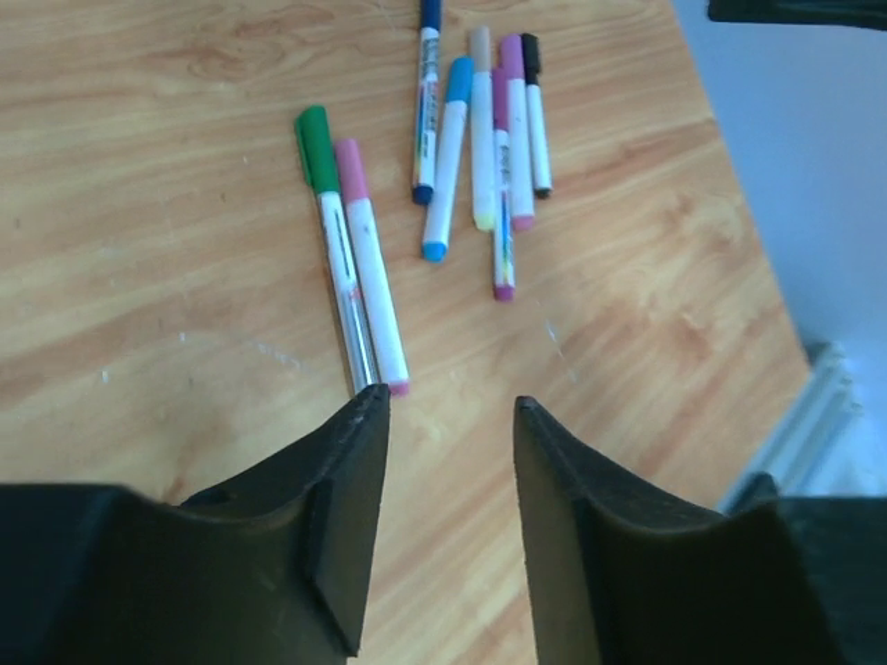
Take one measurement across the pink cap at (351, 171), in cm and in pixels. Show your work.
True size ≈ 3.0 cm
Endpoints: (345, 139), (357, 200)
Apparent size = sqrt((357 - 345)^2 + (200 - 139)^2) = 62 px
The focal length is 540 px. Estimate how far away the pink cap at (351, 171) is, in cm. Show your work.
Distance from the camera = focal length * true size / apparent size = 540 * 3.0 / 62 = 26.1 cm
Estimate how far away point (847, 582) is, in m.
0.031
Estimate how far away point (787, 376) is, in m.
0.485
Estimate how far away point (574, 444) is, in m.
0.106
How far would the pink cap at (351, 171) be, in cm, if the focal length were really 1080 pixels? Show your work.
Distance from the camera = focal length * true size / apparent size = 1080 * 3.0 / 62 = 52.3 cm
